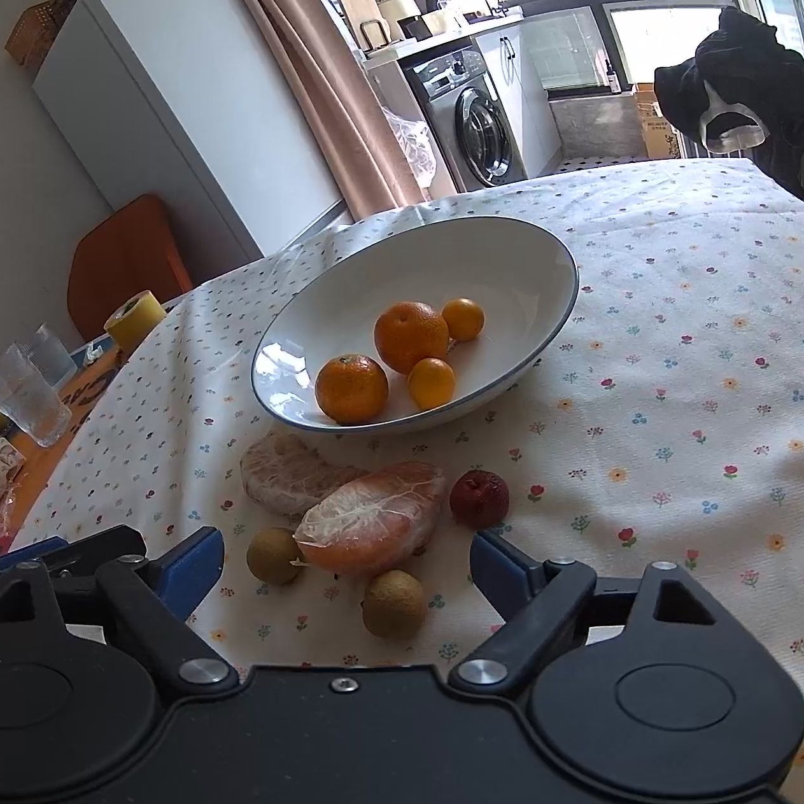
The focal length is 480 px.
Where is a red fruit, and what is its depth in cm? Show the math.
Pixel: (480, 498)
Endpoints: (468, 525), (492, 473)
Apparent size = √((492 − 468)² + (525 − 473)²) = 57 px
Real size ≈ 2.4 cm
Distance from the camera = focal length × real size / apparent size = 480 × 2.4 / 57 = 20.2 cm
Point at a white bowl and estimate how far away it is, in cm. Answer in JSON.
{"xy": [508, 265], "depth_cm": 28.6}
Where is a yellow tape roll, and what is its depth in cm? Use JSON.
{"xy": [141, 314], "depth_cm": 55.9}
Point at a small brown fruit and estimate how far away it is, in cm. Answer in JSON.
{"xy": [395, 610], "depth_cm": 16.5}
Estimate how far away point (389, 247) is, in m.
0.345
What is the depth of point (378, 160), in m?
1.153
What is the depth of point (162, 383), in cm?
44.9
